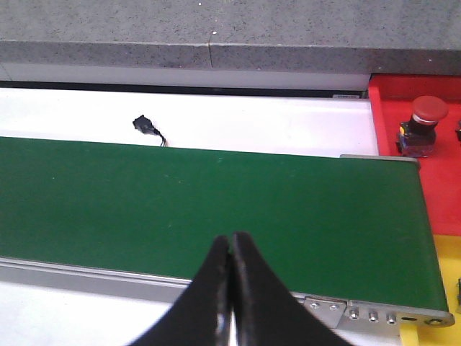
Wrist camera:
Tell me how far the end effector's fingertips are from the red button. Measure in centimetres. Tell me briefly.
The red button lies roughly 36.0 centimetres from the fingertips.

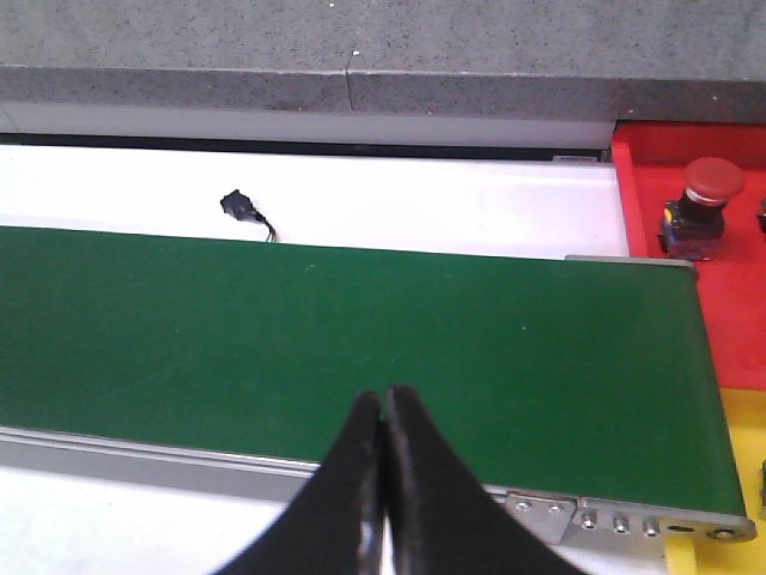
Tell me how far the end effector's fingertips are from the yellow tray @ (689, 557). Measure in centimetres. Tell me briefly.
The yellow tray lies roughly 25.6 centimetres from the fingertips.

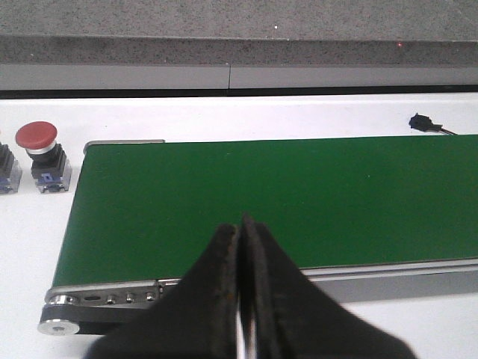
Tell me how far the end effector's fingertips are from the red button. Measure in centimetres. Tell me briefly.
The red button lies roughly 32.6 centimetres from the fingertips.

